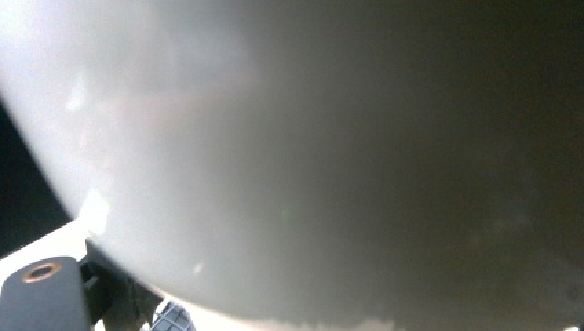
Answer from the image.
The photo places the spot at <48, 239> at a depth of 43.8cm.
